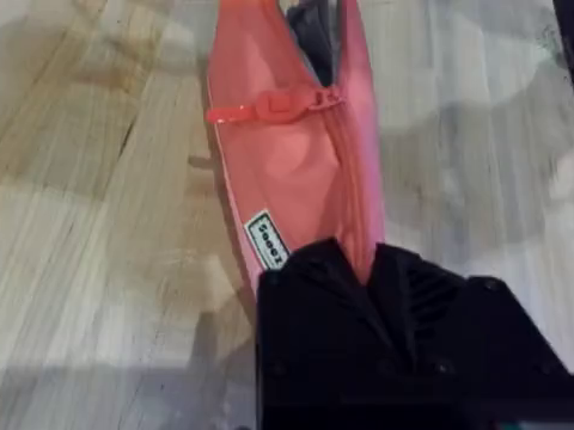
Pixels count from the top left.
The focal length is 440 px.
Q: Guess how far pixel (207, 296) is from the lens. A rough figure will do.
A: Its depth is about 10 inches.
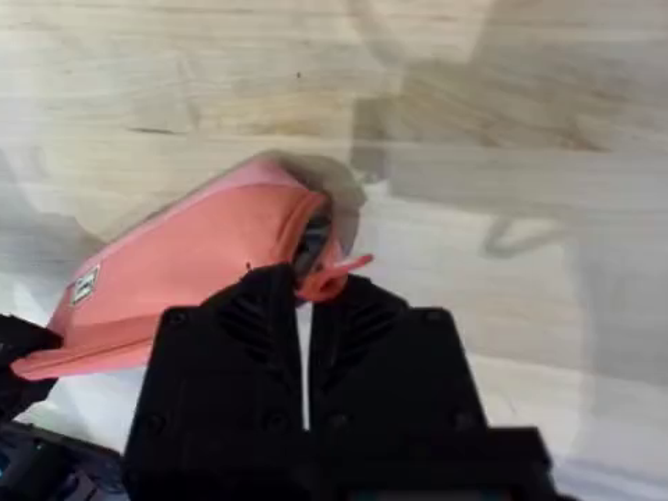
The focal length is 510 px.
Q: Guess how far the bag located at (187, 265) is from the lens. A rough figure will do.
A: Its depth is about 10 inches.
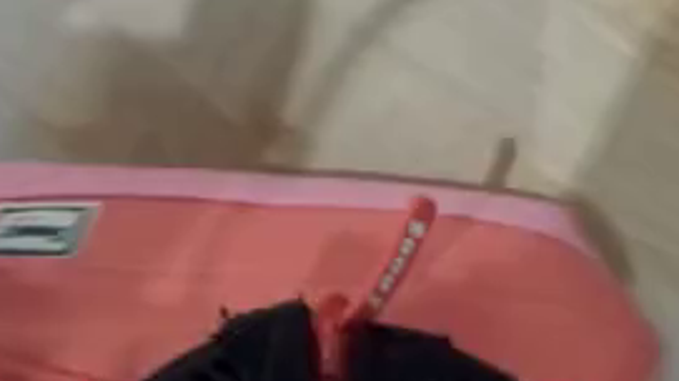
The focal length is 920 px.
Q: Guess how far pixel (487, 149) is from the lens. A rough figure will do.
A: Its depth is about 11 inches.
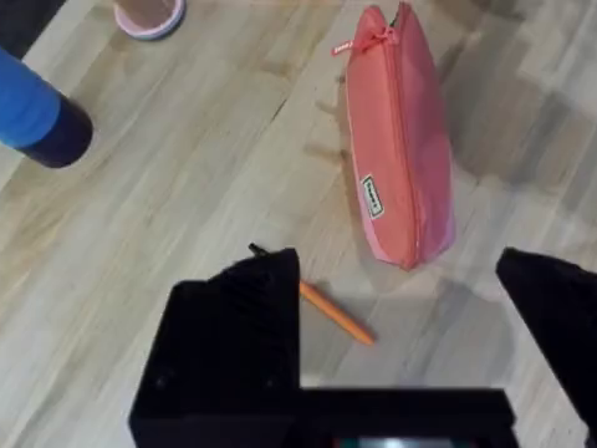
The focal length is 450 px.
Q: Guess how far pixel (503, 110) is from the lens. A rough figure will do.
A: Its depth is about 17 inches.
